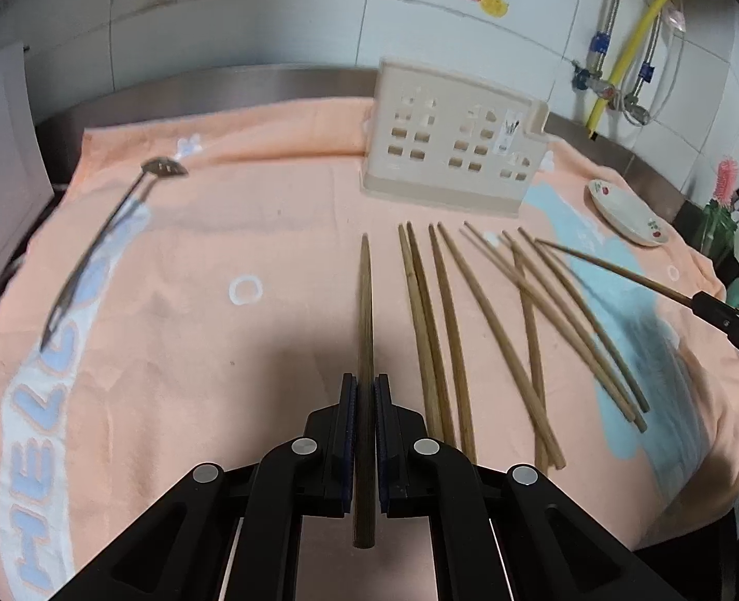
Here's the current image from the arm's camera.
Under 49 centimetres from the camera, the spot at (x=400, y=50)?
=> Yes.
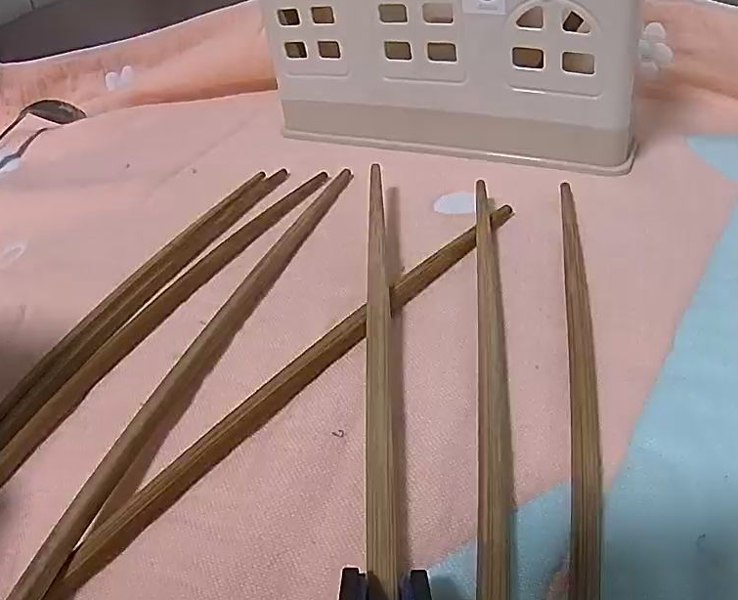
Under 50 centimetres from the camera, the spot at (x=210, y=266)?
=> Yes.
